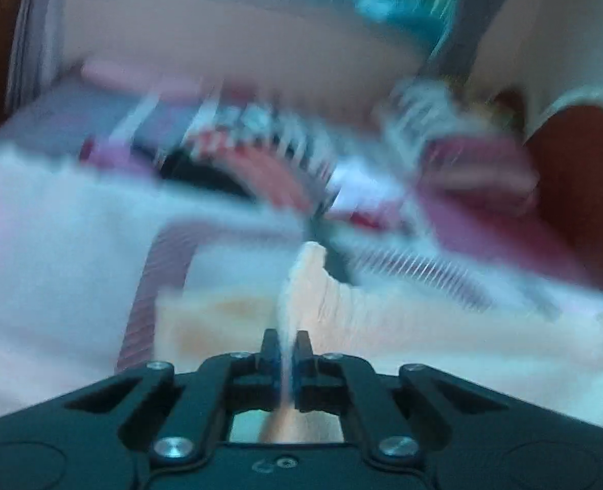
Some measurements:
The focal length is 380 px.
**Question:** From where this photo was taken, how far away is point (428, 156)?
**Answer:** Approx. 47.9 in.

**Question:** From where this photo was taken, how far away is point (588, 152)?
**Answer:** Approx. 44.7 in.

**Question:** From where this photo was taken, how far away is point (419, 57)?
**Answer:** Approx. 63.7 in.

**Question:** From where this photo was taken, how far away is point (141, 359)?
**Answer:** Approx. 5.9 in.

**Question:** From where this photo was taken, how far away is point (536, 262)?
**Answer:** Approx. 42.4 in.

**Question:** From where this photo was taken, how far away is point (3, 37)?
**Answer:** Approx. 44.4 in.

